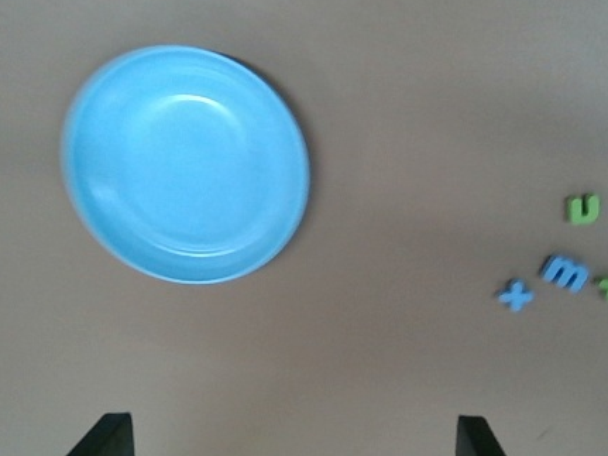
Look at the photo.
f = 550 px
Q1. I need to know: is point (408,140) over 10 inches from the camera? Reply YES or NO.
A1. YES.

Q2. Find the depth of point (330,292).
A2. 20.0 inches.

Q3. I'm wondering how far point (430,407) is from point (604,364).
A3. 6.8 inches.

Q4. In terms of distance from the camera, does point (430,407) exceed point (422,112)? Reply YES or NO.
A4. YES.

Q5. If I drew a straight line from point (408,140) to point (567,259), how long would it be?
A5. 7.1 inches.

